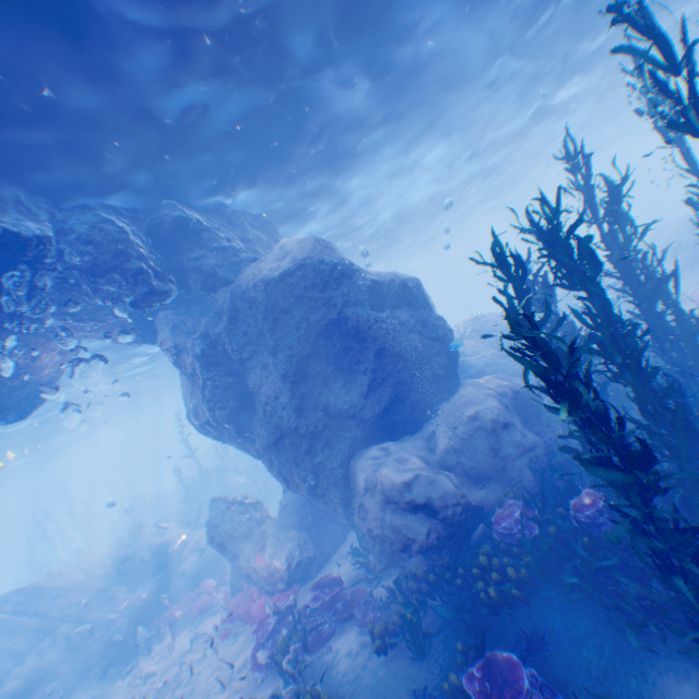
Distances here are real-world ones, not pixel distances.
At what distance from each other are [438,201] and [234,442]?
22.4 meters

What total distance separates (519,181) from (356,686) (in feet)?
132

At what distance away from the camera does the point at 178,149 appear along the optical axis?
890cm

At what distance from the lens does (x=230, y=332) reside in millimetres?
10859

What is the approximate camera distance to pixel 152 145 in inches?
331

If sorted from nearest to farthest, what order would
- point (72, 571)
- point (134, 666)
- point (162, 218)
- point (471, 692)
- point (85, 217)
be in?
point (471, 692)
point (85, 217)
point (162, 218)
point (134, 666)
point (72, 571)

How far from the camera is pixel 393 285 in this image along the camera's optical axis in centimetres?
1091

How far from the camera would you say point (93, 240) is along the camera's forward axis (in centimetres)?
864

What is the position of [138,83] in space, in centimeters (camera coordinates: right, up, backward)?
(-415, 522, -686)

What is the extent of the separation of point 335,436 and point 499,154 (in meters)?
22.5

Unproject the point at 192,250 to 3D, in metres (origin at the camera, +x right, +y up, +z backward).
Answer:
(-4.81, 3.04, -10.73)

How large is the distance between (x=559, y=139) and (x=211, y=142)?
29460mm

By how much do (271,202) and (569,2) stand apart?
12065 millimetres

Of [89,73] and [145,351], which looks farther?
[145,351]

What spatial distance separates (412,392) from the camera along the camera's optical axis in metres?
11.6

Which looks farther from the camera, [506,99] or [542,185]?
[542,185]

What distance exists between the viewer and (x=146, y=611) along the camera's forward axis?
15.8 metres

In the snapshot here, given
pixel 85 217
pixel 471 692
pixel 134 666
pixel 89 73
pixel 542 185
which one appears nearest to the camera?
pixel 471 692

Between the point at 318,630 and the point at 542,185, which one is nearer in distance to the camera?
the point at 318,630

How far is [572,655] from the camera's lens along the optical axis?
5871 millimetres

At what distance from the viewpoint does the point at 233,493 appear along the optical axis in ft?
94.0

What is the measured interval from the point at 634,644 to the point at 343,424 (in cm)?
761

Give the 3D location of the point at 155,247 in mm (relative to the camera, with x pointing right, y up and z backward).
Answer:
(-5768, 3038, -10398)
